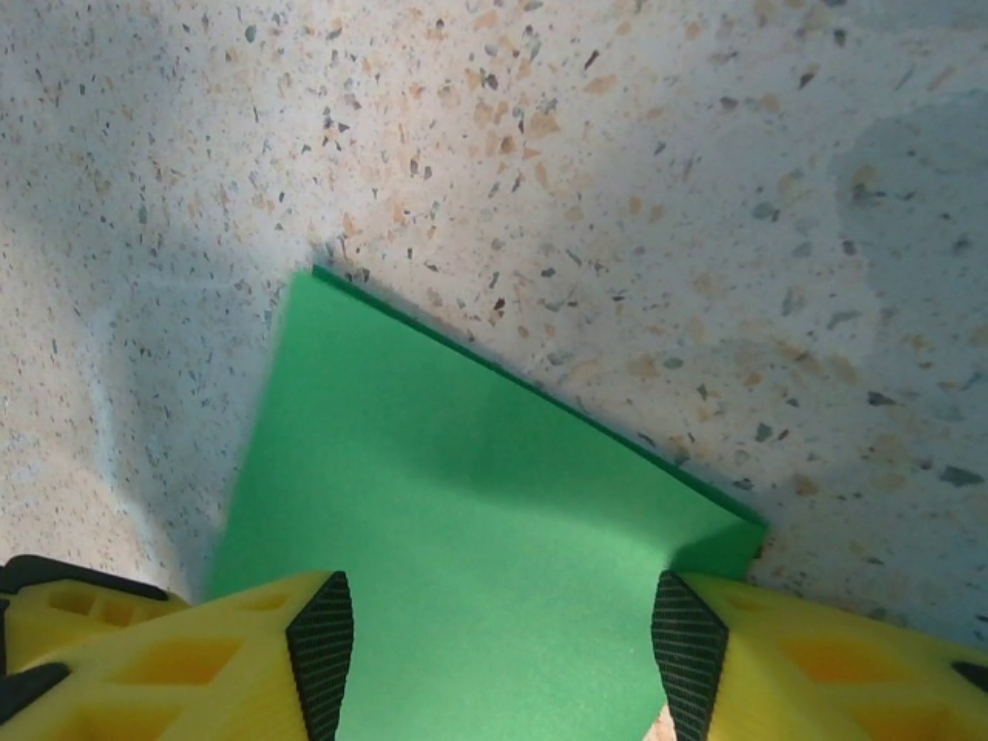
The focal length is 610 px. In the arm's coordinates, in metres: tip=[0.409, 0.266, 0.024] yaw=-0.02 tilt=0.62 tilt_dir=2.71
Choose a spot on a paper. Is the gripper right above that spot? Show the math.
Paper: at (502, 536)
Where the gripper would land: (545, 565)
Offset right in the picture ~ -0.009 m
Offset up in the picture ~ 0.003 m
Picture right, in the arm's axes = (cos(yaw), sin(yaw)) = (cos(-0.02), sin(-0.02)) = (1.000, -0.020)
Picture up, in the arm's axes = (-sin(yaw), cos(yaw)) = (0.020, 1.000)
Move = offset right * picture right + offset up * picture up = -0.009 * (1.000, -0.020) + 0.003 * (0.020, 1.000) = (-0.009, 0.003) m
Target = tip + move = (0.409, 0.266) + (-0.009, 0.003) = (0.400, 0.269) m
Length of the move = sqrt((-0.009)**2 + 0.003**2) = 0.009 m
Lined up (within 0.02 m)? 0.009 < 0.02, so yes
